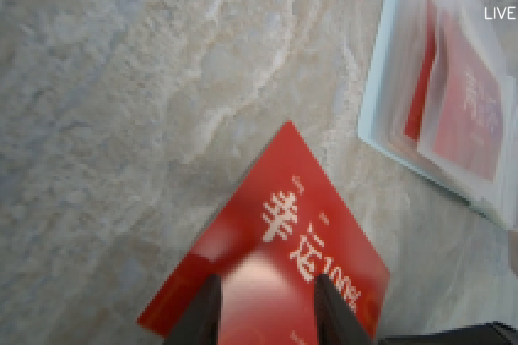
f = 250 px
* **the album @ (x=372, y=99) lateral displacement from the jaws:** Right by 66 mm
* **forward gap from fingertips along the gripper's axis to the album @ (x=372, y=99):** 90 mm
